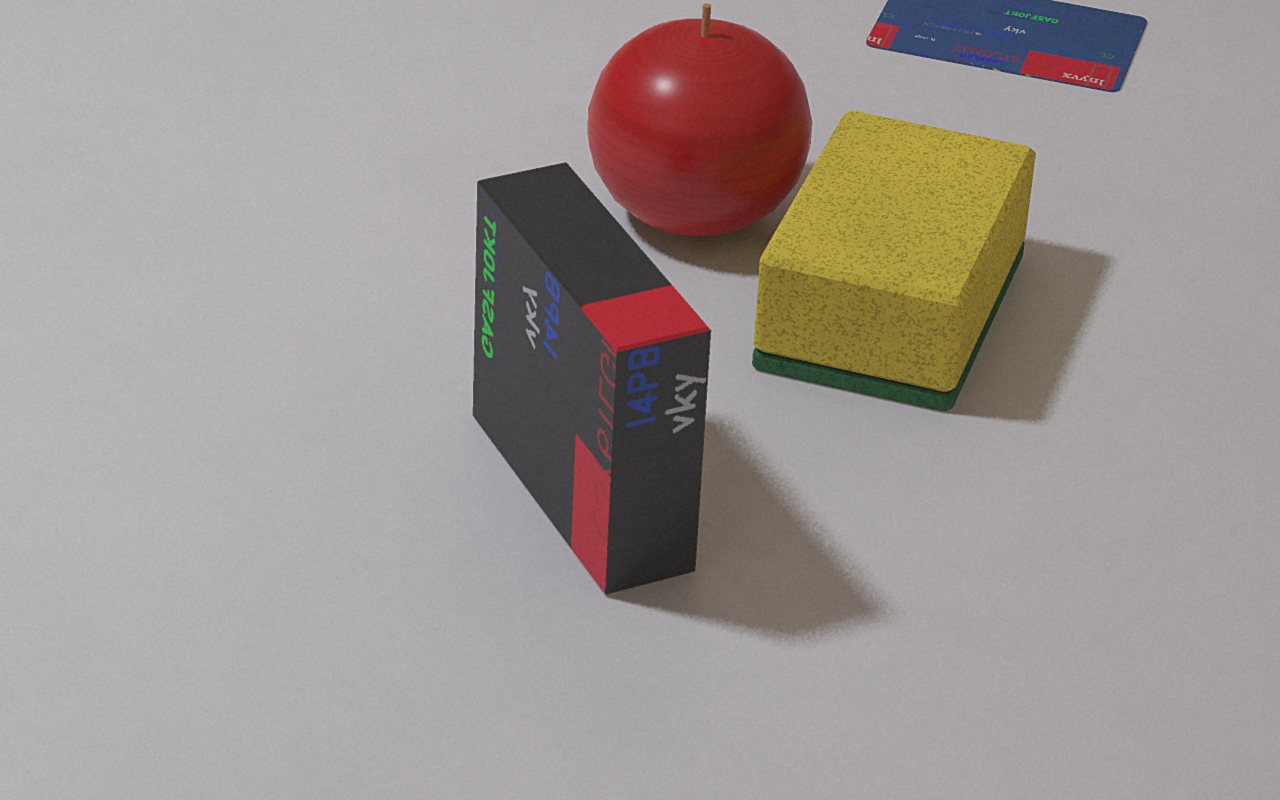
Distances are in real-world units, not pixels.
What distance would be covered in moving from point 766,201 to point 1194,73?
0.194m

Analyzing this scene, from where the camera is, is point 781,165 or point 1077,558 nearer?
point 1077,558

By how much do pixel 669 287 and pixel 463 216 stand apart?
184 millimetres

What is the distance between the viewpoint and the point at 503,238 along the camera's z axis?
917 millimetres

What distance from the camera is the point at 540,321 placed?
0.905 meters

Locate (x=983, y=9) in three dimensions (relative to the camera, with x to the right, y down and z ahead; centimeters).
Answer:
(11.6, -13.2, 117.8)

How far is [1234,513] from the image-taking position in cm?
94.8

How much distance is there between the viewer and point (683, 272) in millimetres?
1036

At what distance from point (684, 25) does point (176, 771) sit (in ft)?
1.002

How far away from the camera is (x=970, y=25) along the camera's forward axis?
116.8 centimetres

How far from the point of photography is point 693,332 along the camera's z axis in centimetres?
87.0

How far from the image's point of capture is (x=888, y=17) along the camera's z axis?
117.1 centimetres

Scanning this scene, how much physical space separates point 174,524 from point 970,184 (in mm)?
255

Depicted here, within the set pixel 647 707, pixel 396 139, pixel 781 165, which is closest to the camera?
pixel 647 707

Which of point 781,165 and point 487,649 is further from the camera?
point 781,165

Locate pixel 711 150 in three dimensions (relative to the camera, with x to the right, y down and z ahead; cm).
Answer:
(2.1, -7.3, 101.3)

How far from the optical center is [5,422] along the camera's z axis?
0.958 m

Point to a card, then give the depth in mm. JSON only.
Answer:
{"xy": [1015, 38], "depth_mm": 1162}
